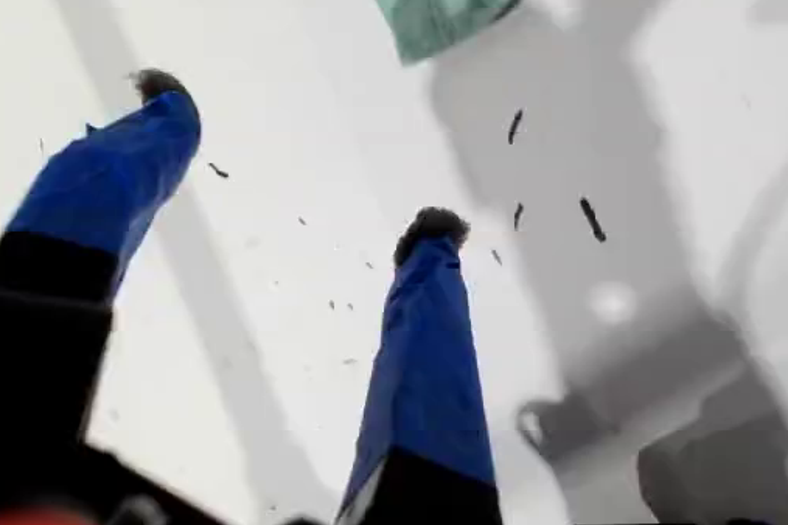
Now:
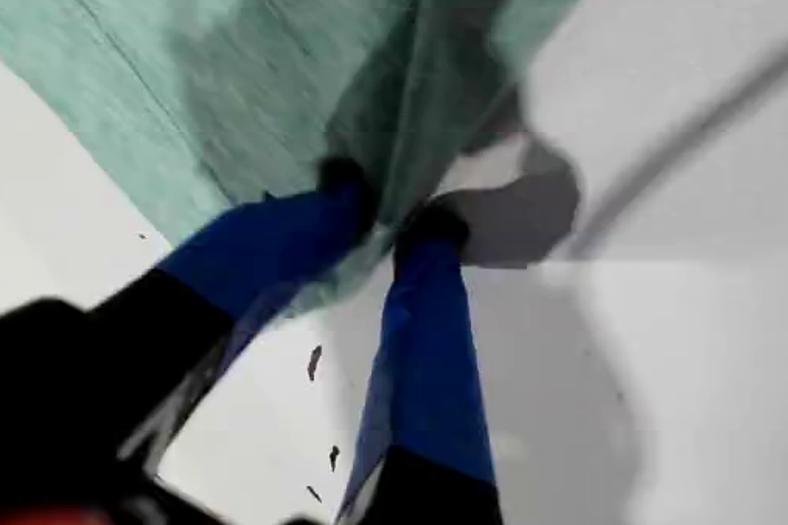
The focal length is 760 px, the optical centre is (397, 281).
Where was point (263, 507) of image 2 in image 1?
[492, 308]
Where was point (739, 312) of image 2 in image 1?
out of view
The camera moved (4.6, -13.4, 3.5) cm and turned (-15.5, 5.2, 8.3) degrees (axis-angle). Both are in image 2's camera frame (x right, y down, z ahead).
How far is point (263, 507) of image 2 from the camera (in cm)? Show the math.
Match in image 1: (492, 308)
Lens distortion: small
Without the rotation = (492, 308) rotated by (15.5, -5.2, -8.3) degrees = (412, 91)
Parallax in y = 91 - 507 = -416 px
Pixels from centre = 91 - 281 = -190 px
Depth = (focal length · move down - pixels from centre · move ahead) / parallax = (760 · (-13.4) - (-190) · 3.5) / (-416) = (-10184 - (-665)) / (-416) = -9519 / (-416) = 22.9 cm
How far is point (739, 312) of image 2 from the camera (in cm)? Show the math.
Match in image 1: out of view, so can't triangulate
Estimated depth ≈ 14.2 cm
